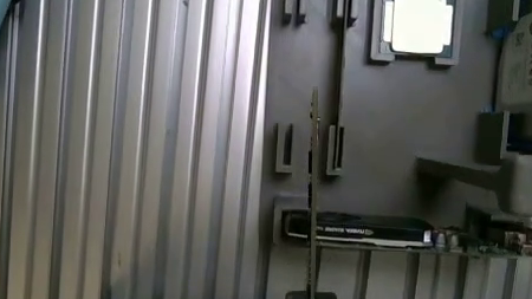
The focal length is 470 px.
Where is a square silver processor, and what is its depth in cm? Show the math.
Pixel: (419, 18)
Opposite edges: (383, 20), (451, 26)
Size in the image = √((451 − 383)² + (26 − 20)²) = 68 px
True size ≈ 5.0 cm
Depth = focal length × true size / size in the image = 470 × 5.0 / 68 = 34.6 cm
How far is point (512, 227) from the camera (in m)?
0.312
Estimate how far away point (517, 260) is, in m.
0.370
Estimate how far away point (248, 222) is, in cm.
35.8
